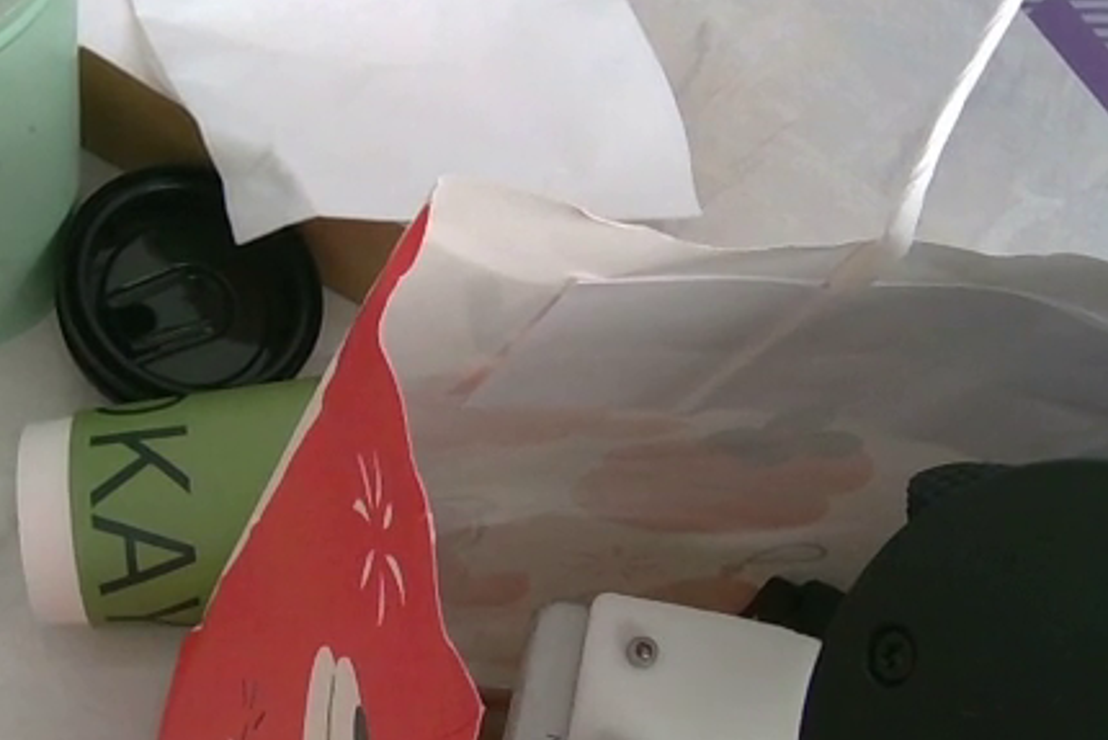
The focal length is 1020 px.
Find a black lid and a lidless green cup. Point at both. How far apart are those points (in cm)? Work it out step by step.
Black lid: at (168, 310), depth: about 35.4 cm
Lidless green cup: at (140, 496), depth: about 28.0 cm
Offset across the image: about 6.5 cm
Depth offset = 35.4 - 28.0 = 7.4 cm
Straight-line distance = sqrt(offset across the image^2 + depth offset^2) = sqrt(6.5^2 + 7.4^2) = 9.8 cm
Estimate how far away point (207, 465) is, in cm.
28.4
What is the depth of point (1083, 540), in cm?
9.1
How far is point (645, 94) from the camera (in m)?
0.406
